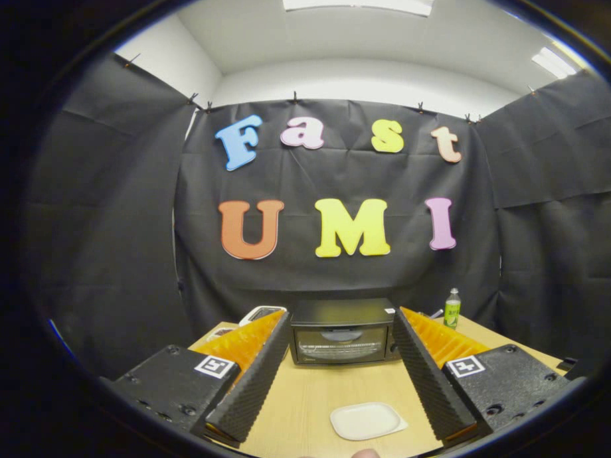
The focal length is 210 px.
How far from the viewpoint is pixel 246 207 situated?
3.242ft

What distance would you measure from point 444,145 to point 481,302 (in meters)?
1.12

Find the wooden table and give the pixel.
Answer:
[312, 391]

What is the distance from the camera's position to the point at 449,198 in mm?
948

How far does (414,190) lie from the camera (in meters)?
0.98

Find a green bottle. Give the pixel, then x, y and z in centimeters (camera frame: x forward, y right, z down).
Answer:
(452, 308), at (60.7, 53.6, 35.5)

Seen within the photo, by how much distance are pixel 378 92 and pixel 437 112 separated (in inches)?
17.75

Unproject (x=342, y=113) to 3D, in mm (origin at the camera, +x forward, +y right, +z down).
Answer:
(1065, 182, -775)

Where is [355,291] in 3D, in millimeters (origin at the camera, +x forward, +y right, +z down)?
(907, 218, 326)

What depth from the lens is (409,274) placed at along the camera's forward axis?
0.90m

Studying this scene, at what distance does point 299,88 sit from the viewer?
3.712 feet

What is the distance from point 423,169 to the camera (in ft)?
3.28

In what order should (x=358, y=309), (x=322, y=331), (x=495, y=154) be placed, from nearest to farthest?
(x=322, y=331), (x=358, y=309), (x=495, y=154)

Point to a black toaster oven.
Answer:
[343, 332]

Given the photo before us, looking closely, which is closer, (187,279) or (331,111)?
(187,279)

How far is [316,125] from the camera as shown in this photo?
1.06m

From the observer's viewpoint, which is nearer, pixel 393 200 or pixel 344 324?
pixel 344 324

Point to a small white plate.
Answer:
(366, 420)

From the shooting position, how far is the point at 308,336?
0.51m

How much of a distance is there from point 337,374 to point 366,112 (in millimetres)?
1453

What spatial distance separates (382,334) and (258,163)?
3.279 ft
